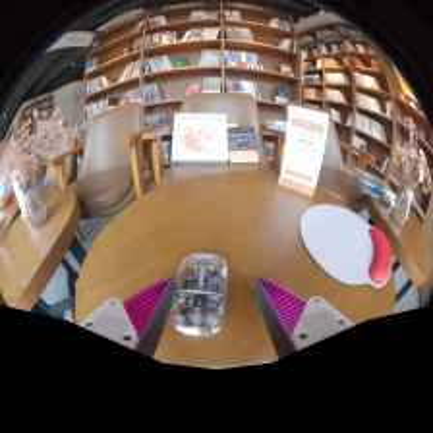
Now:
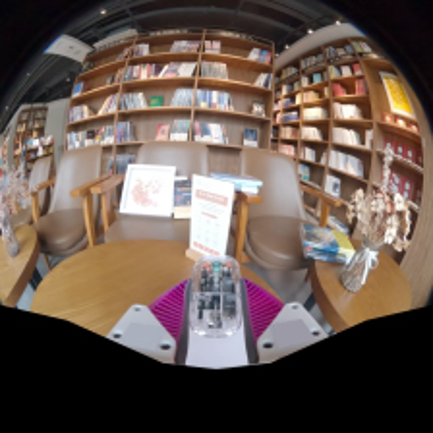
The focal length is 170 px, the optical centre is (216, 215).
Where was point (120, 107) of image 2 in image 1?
[144, 71]
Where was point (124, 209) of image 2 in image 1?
[176, 157]
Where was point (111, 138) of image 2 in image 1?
[137, 100]
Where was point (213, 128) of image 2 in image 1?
[245, 85]
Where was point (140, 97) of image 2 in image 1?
[164, 60]
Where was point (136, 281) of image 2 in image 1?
[241, 205]
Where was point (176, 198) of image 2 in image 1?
[230, 143]
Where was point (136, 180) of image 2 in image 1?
[185, 128]
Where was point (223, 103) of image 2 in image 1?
[252, 62]
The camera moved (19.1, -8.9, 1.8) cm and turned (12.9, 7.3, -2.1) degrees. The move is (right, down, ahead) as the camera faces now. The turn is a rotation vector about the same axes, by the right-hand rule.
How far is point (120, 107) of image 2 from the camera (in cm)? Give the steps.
Same point in image 1: (144, 71)
Lens distortion: too large to triangulate
Estimated depth ≈ 137.4 cm
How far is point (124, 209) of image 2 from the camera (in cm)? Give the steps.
Same point in image 1: (176, 157)
Lens distortion: too large to triangulate
Estimated depth ≈ 82.5 cm
